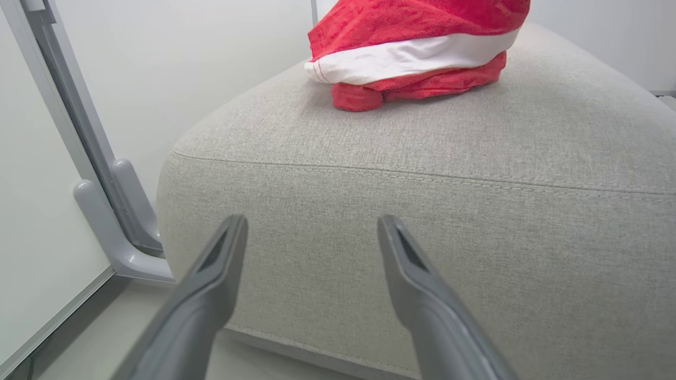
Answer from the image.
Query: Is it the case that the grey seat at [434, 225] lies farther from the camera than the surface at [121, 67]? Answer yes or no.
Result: no
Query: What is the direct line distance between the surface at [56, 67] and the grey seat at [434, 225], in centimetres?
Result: roughly 58.0 centimetres
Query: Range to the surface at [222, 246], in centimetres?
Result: roughly 9.0 centimetres
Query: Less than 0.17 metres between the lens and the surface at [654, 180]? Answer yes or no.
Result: no
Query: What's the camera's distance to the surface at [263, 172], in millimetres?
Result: roughly 316 millimetres
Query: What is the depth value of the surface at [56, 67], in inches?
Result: roughly 19.0 inches
